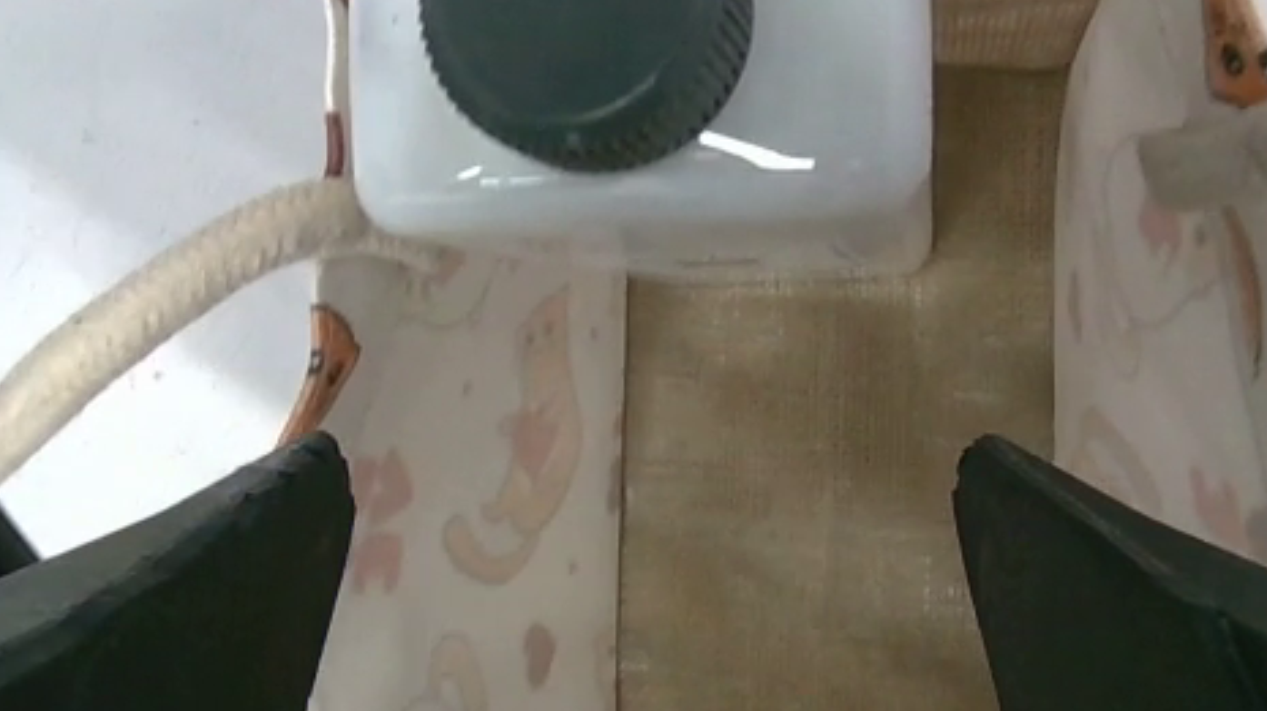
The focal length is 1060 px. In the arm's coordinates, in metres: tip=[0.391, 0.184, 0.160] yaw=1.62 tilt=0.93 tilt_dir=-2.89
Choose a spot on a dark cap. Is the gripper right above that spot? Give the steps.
Dark cap: at (619, 39)
Where the gripper would land: (791, 412)
Gap right in the picture ≈ 0.006 m (measured in the arm's xy plane; from this camera angle, the point appears left of the landing spot)
Gap up in the picture ≈ 0.047 m
Picture right, in the arm's axes = (cos(yaw), sin(yaw)) = (cos(1.62), sin(1.62)) = (-0.049, 0.999)
Picture up, in the arm's axes = (-sin(yaw), cos(yaw)) = (-0.999, -0.049)
Move = gap right · picture right + gap up · picture up = 0.006 · (-0.049, 0.999) + 0.047 · (-0.999, -0.049) = (-0.047, 0.004) m
Goal = tip + move = (0.391, 0.184) + (-0.047, 0.004) = (0.344, 0.188) m
Distance to move = √((-0.047)² + 0.004²) = 0.047 m
Lined up (within 0.02 m)? 0.047 ≥ 0.02, so no
